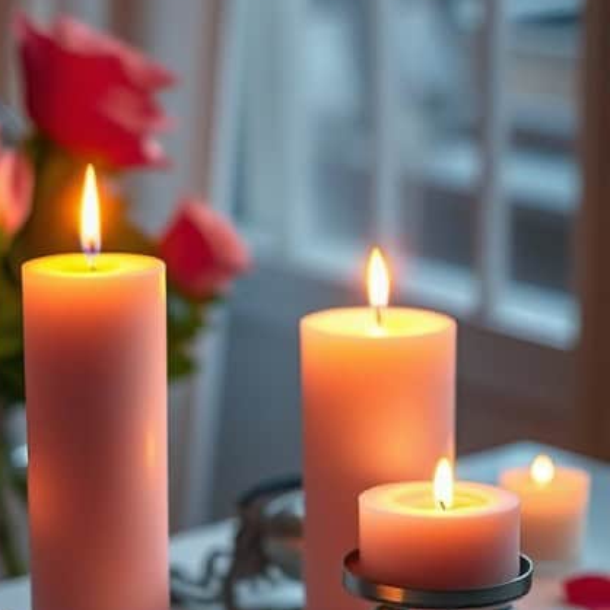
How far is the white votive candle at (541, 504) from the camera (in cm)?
188.1
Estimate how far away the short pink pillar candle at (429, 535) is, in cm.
155.4
